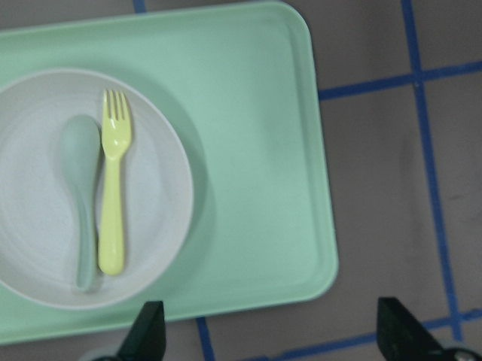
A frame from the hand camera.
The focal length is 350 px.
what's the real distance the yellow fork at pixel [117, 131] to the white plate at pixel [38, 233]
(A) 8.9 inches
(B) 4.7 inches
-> (B) 4.7 inches
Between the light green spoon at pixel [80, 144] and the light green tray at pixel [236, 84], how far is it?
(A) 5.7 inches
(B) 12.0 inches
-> (A) 5.7 inches
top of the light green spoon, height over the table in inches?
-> 0.7 inches
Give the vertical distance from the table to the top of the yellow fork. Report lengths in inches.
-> 0.6 inches
